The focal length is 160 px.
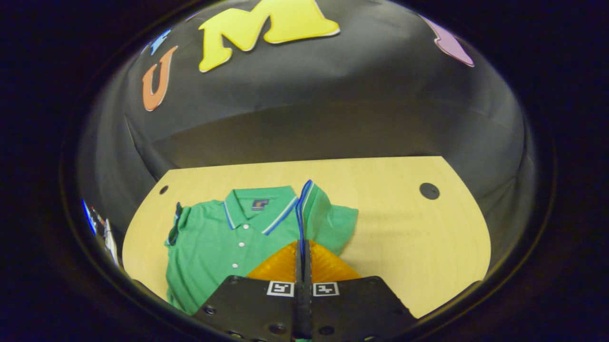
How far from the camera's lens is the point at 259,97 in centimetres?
27.4

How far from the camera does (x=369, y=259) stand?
7.21 inches

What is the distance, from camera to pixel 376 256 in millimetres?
183

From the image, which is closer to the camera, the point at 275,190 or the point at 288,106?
the point at 288,106

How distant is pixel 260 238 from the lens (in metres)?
0.236

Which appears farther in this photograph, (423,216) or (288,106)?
(288,106)

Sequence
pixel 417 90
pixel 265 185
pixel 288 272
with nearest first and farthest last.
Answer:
pixel 288 272
pixel 417 90
pixel 265 185

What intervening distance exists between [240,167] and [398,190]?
0.434 metres

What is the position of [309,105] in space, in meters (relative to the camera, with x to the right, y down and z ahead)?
(0.009, -0.161, 0.283)

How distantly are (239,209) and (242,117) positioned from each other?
0.780 feet

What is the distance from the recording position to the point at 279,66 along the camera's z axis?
218 mm

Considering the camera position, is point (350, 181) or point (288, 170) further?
point (288, 170)

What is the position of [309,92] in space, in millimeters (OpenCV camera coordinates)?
(9, -182, 259)

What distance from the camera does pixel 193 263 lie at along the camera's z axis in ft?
0.574

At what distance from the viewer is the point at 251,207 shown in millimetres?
301

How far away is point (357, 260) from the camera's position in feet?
0.615

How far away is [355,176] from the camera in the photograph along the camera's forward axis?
344 millimetres

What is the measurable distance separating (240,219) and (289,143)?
0.235 m

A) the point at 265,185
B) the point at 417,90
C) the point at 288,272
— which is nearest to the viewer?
the point at 288,272

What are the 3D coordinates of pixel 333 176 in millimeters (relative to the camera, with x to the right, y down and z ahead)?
(65, 5, 355)

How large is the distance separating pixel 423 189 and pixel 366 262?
0.229 m

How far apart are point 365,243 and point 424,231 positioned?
0.119 meters

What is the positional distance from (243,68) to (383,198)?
16.75 inches
